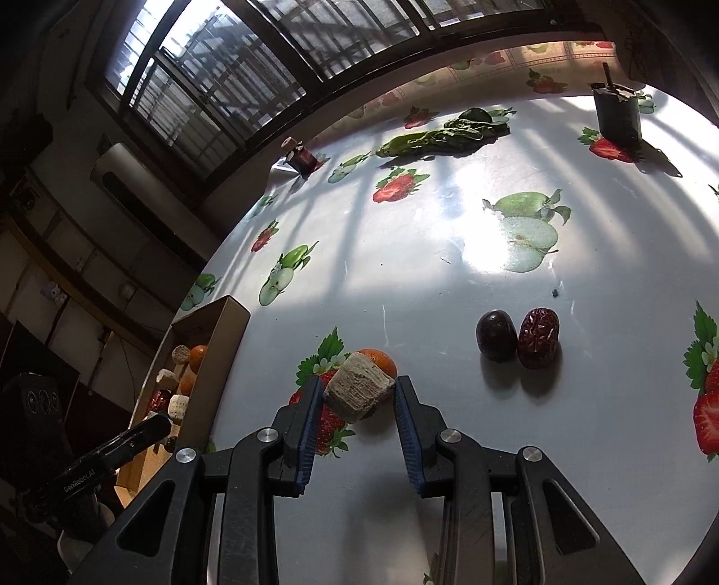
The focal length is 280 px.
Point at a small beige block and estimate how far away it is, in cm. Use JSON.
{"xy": [358, 384], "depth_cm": 10.5}
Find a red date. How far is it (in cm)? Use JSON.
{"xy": [538, 342], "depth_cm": 10.9}
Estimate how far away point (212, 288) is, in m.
0.474
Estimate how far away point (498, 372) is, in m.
0.128
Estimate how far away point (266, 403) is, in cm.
21.3
